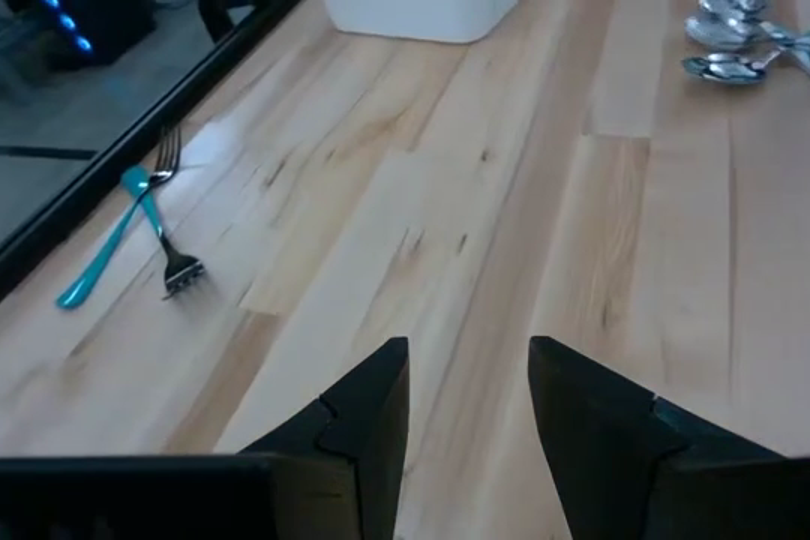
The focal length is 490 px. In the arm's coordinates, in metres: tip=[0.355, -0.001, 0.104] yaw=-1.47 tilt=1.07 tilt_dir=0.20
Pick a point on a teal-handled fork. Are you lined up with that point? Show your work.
Teal-handled fork: pixel (138, 182)
Going straight down, the gripper lands at: (500, 506)
Offset right in the image ≈ -0.268 m
Offset up in the image ≈ 0.258 m
Image right, in the arm's axes = (cos(yaw), sin(yaw)) = (cos(-1.47), sin(-1.47)) = (0.101, -0.995)
Image up, in the arm's axes = (-sin(yaw), cos(yaw)) = (0.995, 0.101)
Move = offset right × image right + offset up × image up = -0.268 × (0.101, -0.995) + 0.258 × (0.995, 0.101) = (0.230, 0.293) m
Target = tip + move = (0.355, -0.001) + (0.230, 0.293) = (0.585, 0.292) m
Distance to move = √(0.230² + 0.293²) = 0.372 m
Lined up (within 0.02 m)? 0.372 ≥ 0.02, so no
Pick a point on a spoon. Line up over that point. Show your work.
Spoon: pixel (728, 68)
Going straight down, the gripper lands at: (500, 506)
Offset right in the image ≈ 0.178 m
Offset up in the image ≈ 0.257 m
Image right, in the arm's axes = (cos(yaw), sin(yaw)) = (cos(-1.47), sin(-1.47)) = (0.101, -0.995)
Image up, in the arm's axes = (-sin(yaw), cos(yaw)) = (0.995, 0.101)
Move = offset right × image right + offset up × image up = 0.178 × (0.101, -0.995) + 0.257 × (0.995, 0.101) = (0.274, -0.151) m
Target = tip + move = (0.355, -0.001) + (0.274, -0.151) = (0.629, -0.152) m
Distance to move = √(0.274² + (-0.151)²) = 0.313 m
Already lined up (within 0.02 m)? 0.313 ≥ 0.02, so no
